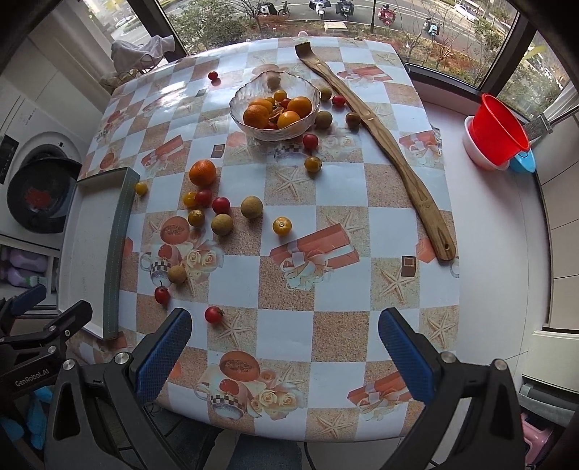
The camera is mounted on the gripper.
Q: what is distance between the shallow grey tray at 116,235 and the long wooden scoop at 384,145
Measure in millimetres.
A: approximately 417 millimetres
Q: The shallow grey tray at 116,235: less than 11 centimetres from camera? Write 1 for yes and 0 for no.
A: 0
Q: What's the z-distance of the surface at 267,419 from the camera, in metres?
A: approximately 0.218 metres
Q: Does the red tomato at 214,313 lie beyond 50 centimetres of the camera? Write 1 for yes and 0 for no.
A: 0
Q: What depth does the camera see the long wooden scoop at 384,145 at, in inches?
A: approximately 10.1 inches
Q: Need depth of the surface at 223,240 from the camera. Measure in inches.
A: approximately 10.9 inches
